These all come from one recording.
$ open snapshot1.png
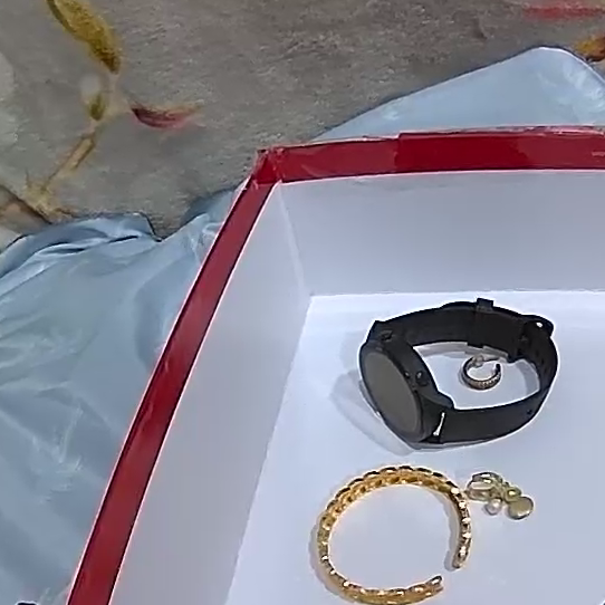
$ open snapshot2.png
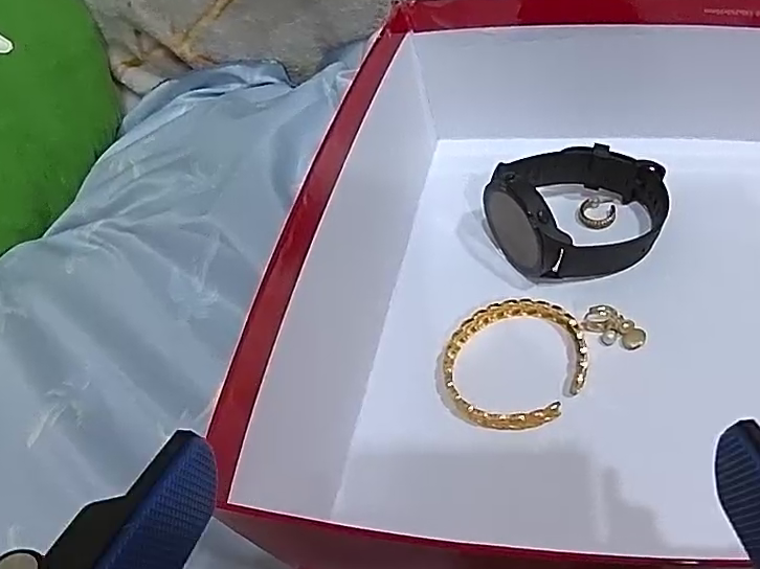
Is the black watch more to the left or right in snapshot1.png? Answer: right
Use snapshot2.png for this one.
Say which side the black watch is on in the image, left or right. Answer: right
